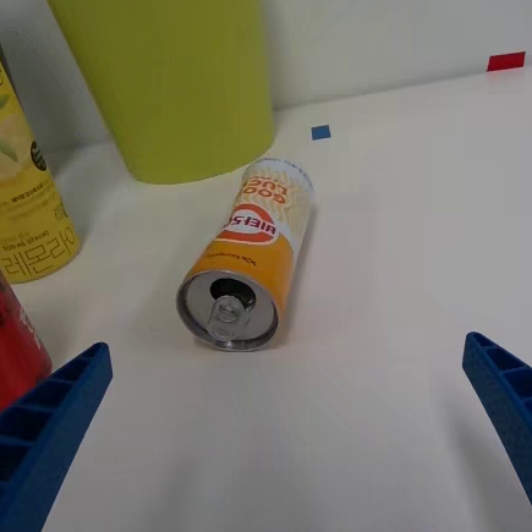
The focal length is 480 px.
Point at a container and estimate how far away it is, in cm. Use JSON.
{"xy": [248, 254], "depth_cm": 23.1}
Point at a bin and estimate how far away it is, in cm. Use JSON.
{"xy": [162, 28], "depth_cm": 37.5}
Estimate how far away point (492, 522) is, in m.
0.157
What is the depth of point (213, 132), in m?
0.429
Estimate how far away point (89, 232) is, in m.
0.391
